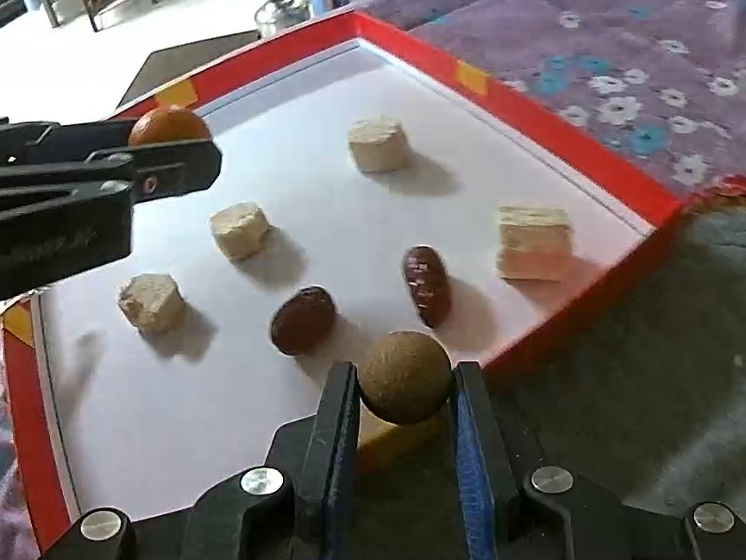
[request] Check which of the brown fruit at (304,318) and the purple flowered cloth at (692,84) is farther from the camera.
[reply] purple flowered cloth
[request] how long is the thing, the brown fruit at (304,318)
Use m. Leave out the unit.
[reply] 0.027
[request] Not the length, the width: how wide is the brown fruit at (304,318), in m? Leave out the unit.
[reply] 0.019
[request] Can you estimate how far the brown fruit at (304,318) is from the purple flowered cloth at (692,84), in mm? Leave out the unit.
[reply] 281
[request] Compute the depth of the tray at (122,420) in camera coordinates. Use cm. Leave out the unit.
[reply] 18.2
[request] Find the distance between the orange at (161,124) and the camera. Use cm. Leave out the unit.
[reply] 17.8
